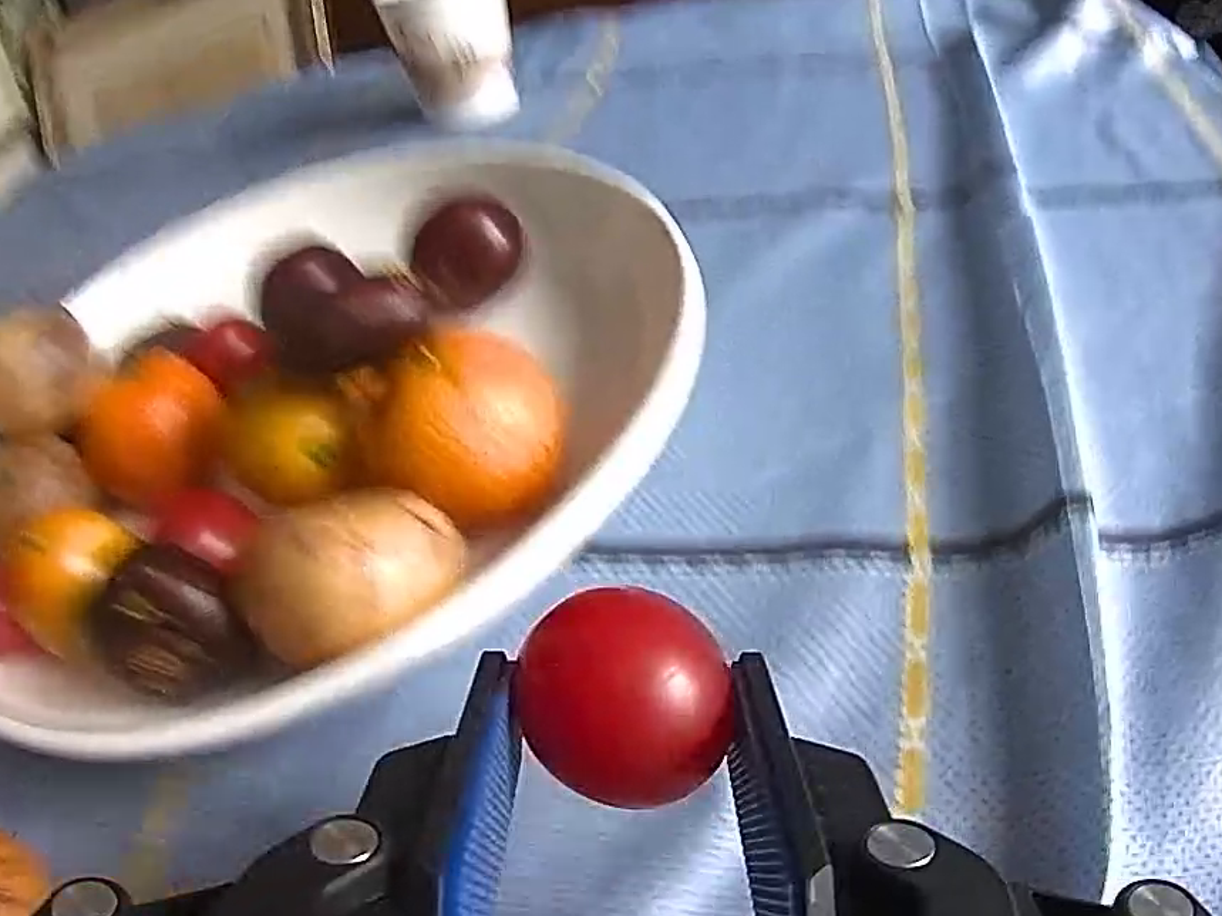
The width across the red tomato @ (623, 684) works out to 29mm.
Comparing the orange @ (465, 428) with the white oval dish, the nearer to the camera is the orange.
Straight-line distance, the white oval dish @ (608, 300) to the red tomato @ (623, 684): 167mm.
